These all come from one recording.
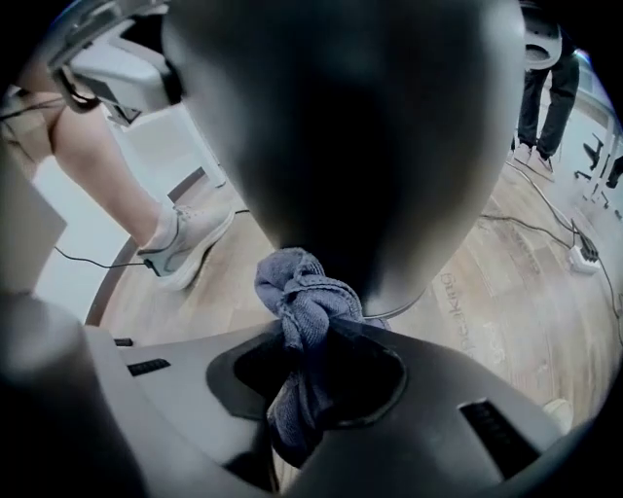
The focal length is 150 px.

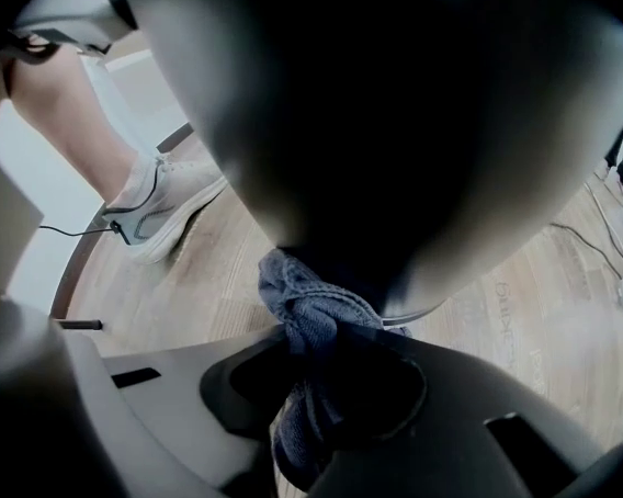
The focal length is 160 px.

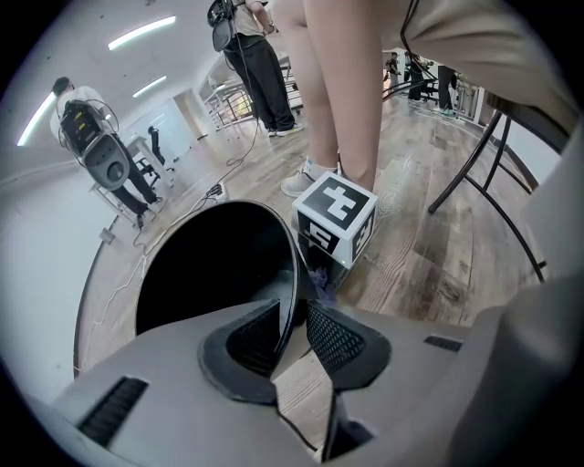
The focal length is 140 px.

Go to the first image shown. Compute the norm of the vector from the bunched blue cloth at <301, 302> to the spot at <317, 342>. 0.03 m.
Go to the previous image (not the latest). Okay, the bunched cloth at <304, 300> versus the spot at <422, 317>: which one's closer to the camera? The bunched cloth at <304, 300>.
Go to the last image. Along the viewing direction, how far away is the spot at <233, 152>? 1.27 m.
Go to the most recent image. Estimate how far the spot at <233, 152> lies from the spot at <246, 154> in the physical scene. 0.34 m.
